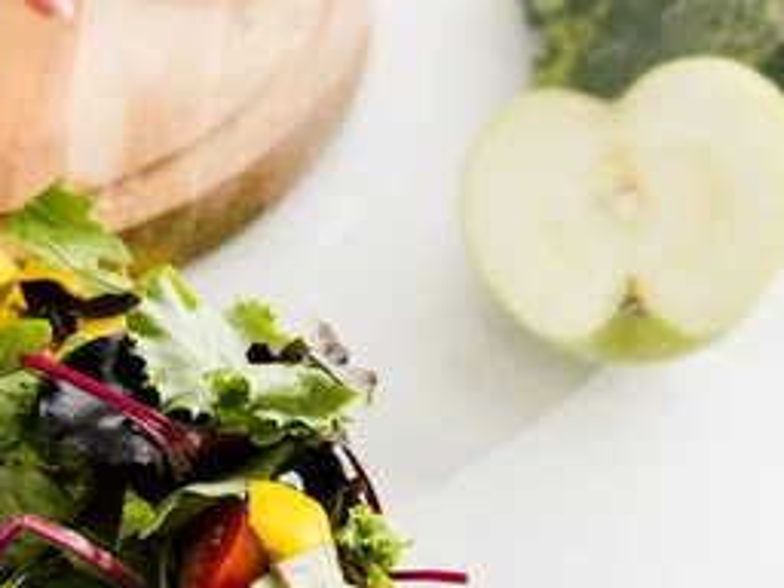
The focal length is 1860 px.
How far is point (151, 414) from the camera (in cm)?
35.1
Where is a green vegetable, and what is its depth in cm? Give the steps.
Location: (228, 369)
Opposite edges: (133, 310), (338, 430)
Apparent span = √((338 - 133)² + (430 - 310)²) = 238 px
Real span ≈ 4.5 cm
Depth = focal length · real span / apparent span = 1860 · 4.5 / 238 = 35.2 cm
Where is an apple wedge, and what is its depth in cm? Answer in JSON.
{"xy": [638, 209], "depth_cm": 41.0}
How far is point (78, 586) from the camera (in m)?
0.349
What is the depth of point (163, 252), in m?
0.455
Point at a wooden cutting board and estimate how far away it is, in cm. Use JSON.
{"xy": [44, 111], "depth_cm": 46.9}
